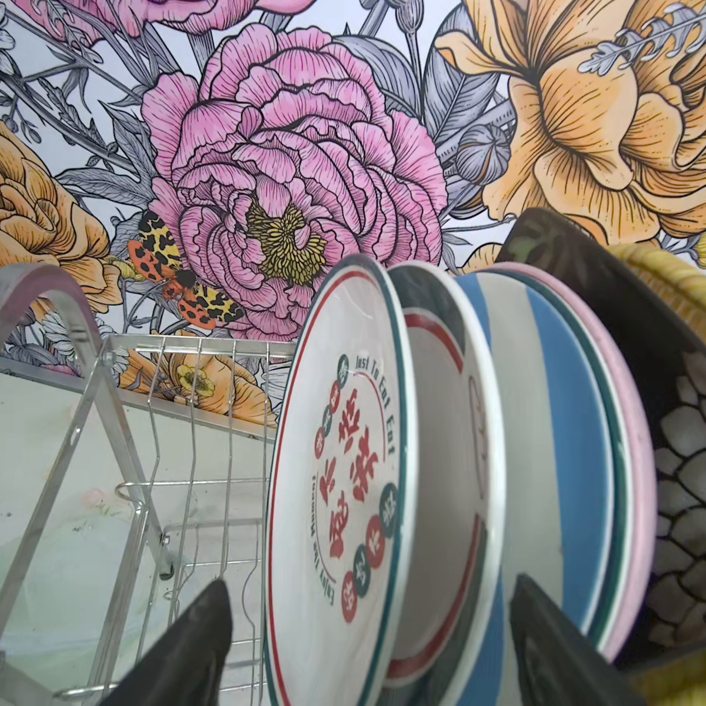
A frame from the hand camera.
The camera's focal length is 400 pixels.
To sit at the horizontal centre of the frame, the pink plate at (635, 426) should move left.
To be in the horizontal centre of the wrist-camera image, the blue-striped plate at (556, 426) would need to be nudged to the left.
